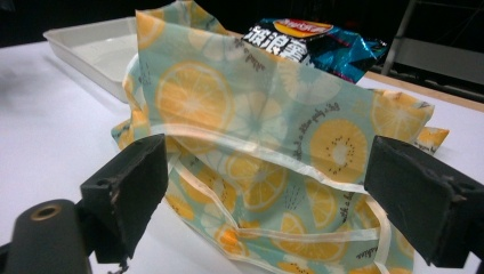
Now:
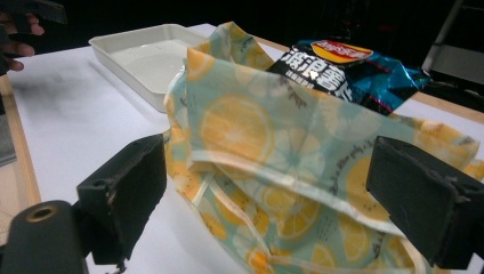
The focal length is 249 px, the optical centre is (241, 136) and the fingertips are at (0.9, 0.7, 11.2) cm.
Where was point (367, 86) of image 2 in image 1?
[330, 60]
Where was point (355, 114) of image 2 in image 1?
[315, 78]
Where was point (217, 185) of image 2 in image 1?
[182, 165]
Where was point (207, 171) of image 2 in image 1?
[172, 153]
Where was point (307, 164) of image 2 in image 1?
[269, 129]
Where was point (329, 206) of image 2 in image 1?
[293, 170]
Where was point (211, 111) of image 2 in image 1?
[166, 80]
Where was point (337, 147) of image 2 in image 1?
[299, 111]
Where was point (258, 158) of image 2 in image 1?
[218, 125]
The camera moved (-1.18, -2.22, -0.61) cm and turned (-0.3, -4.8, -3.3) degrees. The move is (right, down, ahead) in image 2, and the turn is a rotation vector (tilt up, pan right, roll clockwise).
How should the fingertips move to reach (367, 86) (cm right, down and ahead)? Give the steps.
Same point in image 1: (330, 60)
Lens distortion: small
Corrected for the turn = (330, 60) rotated by (0.3, 4.8, 3.3) degrees = (359, 62)
Shift in y = 62 - 86 = -24 px
Pixels from centre = 62 - 136 = -74 px
Depth = (focal length × move down - pixels from centre × move ahead) / shift = (249 × (-2.22) - (-74) × (-0.61)) / (-24) = (-552.78 - 45.14) / (-24) = -597.92 / (-24) = 24.9 cm
Right of the camera = (x - centre x) × depth / focal length = (367 - 241) × 24.9 / 249 = 12.6 cm
Down from the camera = (y - centre y) × depth / focal length = (86 - 136) × 24.9 / 249 = -5.0 cm
Offset = (right, down, depth) - fingertips = (12.6, -5.0, 24.9) - (0.9, 0.7, 11.2) = (11.7, -5.7, 13.7) cm
Between the fingers? no
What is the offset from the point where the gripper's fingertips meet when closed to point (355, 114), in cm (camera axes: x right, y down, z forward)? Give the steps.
Same point in image 1: (315, 78)
Lens distortion: small
Corrected for the turn = (315, 78) rotated by (0.3, 4.8, 3.3) degrees = (342, 80)
Shift in y = 80 - 114 = -34 px
Pixels from centre = 80 - 136 = -56 px
Depth = (focal length × move down - pixels from centre × move ahead) / shift = (249 × (-2.22) - (-56) × (-0.61)) / (-34) = (-552.78 - 34.16) / (-34) = -586.94 / (-34) = 17.3 cm
Right of the camera = (x - centre x) × depth / focal length = (355 - 241) × 17.3 / 249 = 7.9 cm
Down from the camera = (y - centre y) × depth / focal length = (114 - 136) × 17.3 / 249 = -1.5 cm
Offset = (right, down, depth) - fingertips = (7.9, -1.5, 17.3) - (0.9, 0.7, 11.2) = (7.0, -2.2, 6.1) cm
Between the fingers? no
